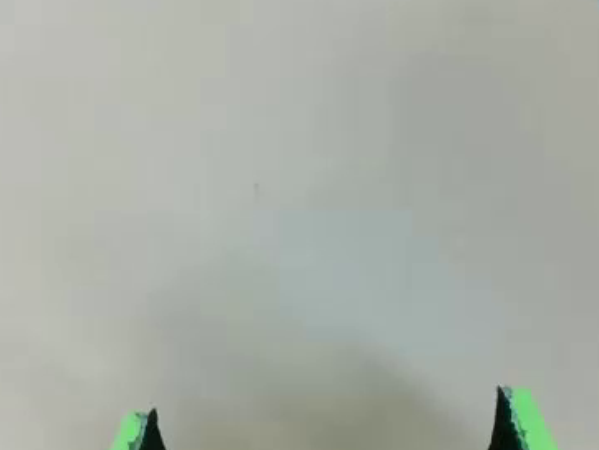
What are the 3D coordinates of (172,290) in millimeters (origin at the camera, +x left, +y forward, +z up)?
(52, 242, -26)

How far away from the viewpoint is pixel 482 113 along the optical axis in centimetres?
27.4

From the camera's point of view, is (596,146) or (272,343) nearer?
(272,343)

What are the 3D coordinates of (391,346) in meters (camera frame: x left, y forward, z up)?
(-0.039, 0.248, -0.051)

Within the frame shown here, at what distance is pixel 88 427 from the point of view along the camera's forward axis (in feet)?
0.748

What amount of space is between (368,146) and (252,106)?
0.177 ft

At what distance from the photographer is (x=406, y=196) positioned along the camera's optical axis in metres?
0.261

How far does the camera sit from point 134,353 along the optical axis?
23.6cm

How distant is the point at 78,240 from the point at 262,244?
0.078m

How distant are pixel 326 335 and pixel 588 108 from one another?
178mm

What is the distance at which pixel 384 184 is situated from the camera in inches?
10.27

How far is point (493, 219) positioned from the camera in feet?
0.866

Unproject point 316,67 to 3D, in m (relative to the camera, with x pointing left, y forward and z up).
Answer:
(-0.008, 0.268, 0.072)

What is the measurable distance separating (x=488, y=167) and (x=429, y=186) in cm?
3.2

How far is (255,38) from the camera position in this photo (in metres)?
0.268

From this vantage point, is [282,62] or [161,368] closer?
[161,368]

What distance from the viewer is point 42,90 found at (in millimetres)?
252

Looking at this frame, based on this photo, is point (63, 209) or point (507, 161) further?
point (507, 161)

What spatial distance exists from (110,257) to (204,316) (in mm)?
47

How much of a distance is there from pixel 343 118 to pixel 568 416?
0.565 feet

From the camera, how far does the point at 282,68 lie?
0.266 m
